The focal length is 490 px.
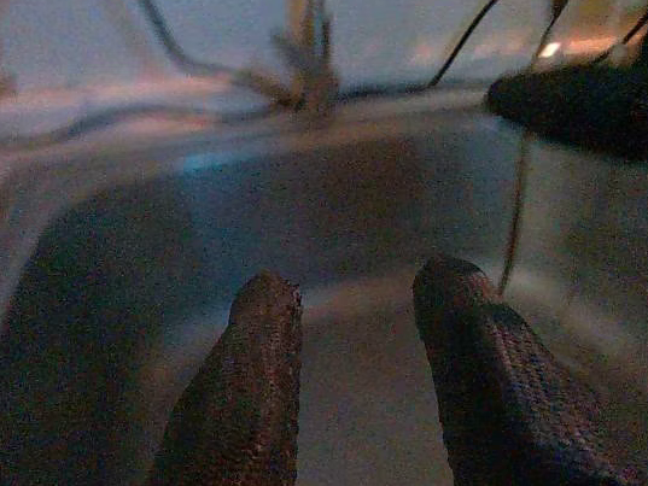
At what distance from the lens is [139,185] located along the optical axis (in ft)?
1.181

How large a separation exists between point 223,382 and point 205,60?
422mm

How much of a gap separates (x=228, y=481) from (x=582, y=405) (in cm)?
4.5

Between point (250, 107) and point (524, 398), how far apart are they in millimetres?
432

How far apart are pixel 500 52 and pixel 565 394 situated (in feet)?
1.797

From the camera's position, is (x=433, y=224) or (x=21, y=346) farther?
(x=433, y=224)

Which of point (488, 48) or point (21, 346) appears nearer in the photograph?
point (21, 346)

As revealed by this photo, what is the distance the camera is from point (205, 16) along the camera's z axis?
41.9 centimetres

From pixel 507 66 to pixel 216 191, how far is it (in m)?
0.362

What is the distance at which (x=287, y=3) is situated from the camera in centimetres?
43.5

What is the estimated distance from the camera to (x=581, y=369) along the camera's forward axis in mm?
416

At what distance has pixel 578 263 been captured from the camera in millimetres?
454

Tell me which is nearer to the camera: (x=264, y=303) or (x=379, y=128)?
(x=264, y=303)

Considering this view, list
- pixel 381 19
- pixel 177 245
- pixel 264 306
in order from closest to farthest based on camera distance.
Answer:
pixel 264 306
pixel 177 245
pixel 381 19

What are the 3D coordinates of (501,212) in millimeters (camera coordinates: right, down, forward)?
(177, -30, 484)

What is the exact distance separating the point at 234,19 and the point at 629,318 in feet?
1.416

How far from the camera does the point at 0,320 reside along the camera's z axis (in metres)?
0.209

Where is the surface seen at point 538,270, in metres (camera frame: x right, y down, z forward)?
(0.213, 0.028, 0.480)

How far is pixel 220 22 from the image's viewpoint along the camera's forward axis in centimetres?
42.5

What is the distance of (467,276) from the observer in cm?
8.8

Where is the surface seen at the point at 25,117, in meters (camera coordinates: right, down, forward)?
(-0.249, -0.105, 0.405)

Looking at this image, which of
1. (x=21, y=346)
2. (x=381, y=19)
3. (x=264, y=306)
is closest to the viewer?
(x=264, y=306)

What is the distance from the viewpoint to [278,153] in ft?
1.333
